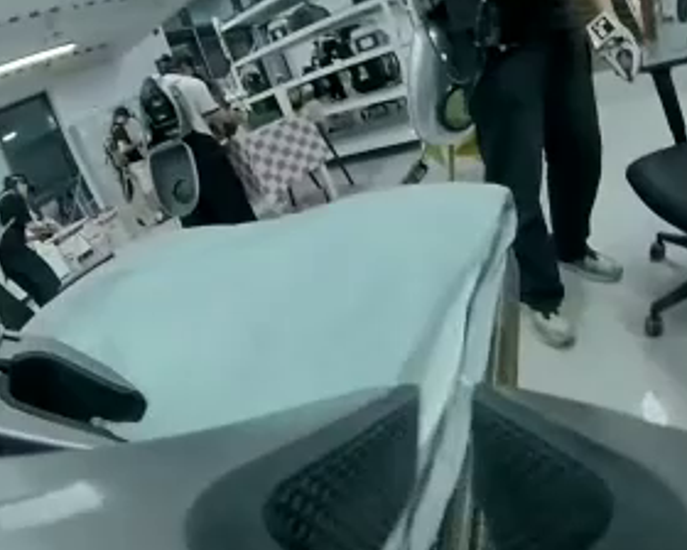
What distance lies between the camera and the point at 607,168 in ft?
5.420

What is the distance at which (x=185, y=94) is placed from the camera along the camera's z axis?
205.2cm

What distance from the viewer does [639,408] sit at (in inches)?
29.38

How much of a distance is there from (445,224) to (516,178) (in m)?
0.695

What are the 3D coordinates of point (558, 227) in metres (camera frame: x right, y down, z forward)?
(0.755, -0.153, 1.159)

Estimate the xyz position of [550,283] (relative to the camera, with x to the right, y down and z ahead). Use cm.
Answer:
(62.5, 4.5, 102.1)

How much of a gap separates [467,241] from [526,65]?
2.520ft

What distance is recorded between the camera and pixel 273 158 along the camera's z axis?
2.475 metres

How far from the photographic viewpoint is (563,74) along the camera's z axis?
32.49 inches

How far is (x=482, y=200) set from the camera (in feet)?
1.189

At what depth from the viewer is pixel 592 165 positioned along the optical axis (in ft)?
3.173

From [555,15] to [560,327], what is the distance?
0.911m

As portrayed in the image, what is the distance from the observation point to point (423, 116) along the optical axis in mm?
1064

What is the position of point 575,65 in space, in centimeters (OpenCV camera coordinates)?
(64.4, -59.5, 80.3)

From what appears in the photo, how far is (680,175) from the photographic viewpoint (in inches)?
24.86
